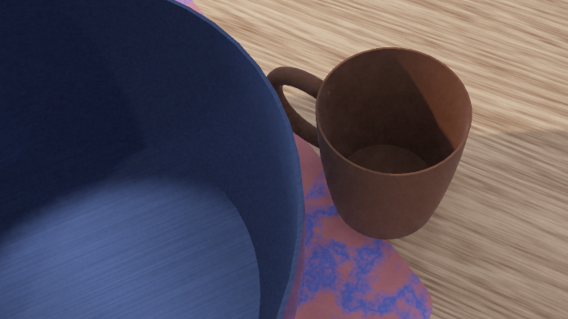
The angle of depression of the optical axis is 59 degrees.
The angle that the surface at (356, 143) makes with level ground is 82 degrees.
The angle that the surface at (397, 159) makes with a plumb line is 90 degrees.
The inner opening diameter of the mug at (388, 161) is 0.072 m.
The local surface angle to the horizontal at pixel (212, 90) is 78 degrees.
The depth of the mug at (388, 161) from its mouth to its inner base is 0.081 m.
